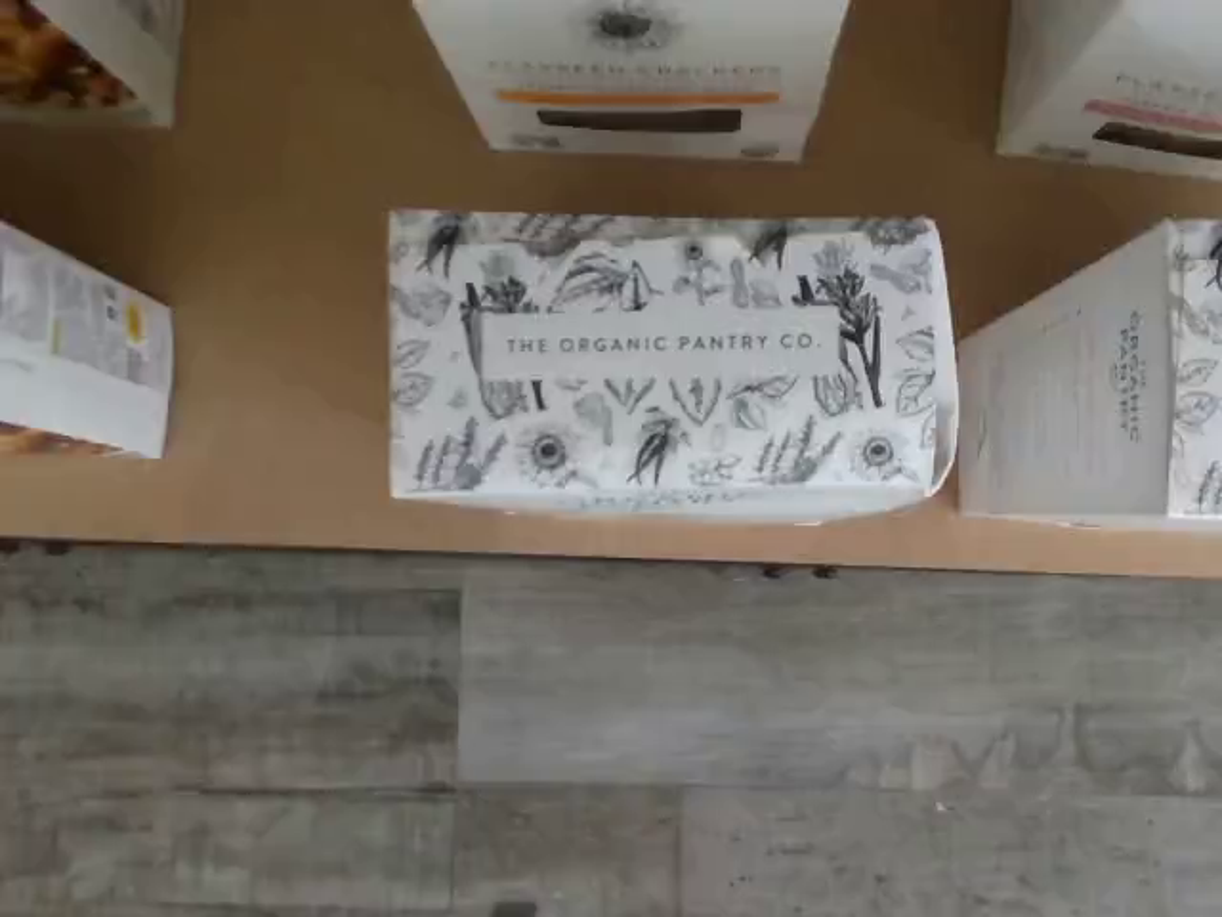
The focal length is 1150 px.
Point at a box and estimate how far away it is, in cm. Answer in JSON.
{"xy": [663, 362], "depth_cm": 24.6}
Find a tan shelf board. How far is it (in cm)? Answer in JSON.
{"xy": [270, 287], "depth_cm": 44.1}
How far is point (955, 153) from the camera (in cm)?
43.8
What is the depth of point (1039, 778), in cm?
49.1
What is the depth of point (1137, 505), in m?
0.266
